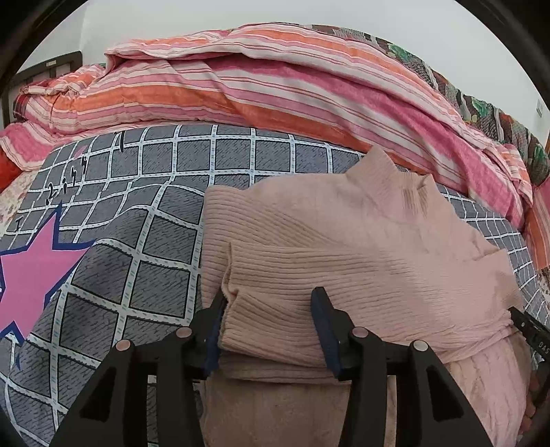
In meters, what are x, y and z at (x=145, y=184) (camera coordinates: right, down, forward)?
(-0.122, -0.053, 0.173)

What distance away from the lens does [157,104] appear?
24.6 cm

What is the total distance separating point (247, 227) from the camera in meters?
0.139

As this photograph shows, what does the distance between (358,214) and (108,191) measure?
0.254 m

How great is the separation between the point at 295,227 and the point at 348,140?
7.92 inches

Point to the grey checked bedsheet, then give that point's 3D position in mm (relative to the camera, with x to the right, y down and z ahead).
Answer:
[137,240], at (-94, 1, 127)

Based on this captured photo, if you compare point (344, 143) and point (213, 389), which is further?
point (344, 143)

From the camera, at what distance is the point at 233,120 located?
26.3 centimetres

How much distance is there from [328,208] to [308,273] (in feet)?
0.257

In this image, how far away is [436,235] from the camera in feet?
0.636

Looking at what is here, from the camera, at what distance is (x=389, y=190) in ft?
0.671

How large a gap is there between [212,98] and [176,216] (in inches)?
7.93

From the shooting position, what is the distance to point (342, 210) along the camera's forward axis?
186mm

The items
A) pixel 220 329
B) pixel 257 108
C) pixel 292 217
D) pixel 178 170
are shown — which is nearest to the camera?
pixel 220 329

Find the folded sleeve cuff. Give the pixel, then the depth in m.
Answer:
(272,292), 0.117 m

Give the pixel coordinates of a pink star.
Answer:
(30, 274)

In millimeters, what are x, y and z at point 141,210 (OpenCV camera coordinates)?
(-101, -23, 140)

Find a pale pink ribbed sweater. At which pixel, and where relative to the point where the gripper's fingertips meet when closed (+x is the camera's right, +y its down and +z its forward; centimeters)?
(361, 240), offset (7.4, -3.4, 3.4)

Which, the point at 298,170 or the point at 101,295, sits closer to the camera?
the point at 101,295

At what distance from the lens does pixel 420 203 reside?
0.695 ft

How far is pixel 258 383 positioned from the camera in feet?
0.273
